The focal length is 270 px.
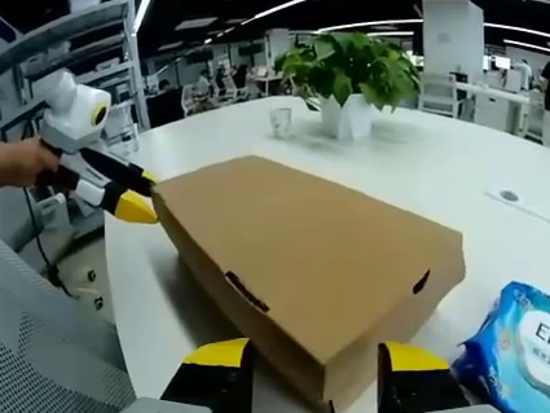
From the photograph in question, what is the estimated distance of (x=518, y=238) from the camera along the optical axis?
26.8 centimetres

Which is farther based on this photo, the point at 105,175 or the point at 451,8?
the point at 451,8

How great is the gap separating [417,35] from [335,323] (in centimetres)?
635.1

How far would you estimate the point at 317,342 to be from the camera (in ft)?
0.337

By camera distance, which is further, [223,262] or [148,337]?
[148,337]

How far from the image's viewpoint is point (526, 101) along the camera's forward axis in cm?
179.9

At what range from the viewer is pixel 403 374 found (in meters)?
0.069

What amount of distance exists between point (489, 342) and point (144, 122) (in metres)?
2.181

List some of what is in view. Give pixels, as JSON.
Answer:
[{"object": "blue wipes pack", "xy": [548, 364]}]

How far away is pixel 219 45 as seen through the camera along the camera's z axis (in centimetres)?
556.9

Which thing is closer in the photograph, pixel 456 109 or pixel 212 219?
pixel 212 219

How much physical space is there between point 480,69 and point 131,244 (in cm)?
575.5

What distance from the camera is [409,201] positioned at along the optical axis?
0.397m

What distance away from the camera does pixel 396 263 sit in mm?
144

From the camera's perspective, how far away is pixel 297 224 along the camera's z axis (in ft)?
0.636

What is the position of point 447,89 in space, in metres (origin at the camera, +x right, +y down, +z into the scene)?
(1.933, -1.389, 2.506)

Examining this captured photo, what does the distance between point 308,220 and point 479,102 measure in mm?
3180

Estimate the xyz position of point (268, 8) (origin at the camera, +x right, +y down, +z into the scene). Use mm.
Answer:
(-311, -4285, 4823)
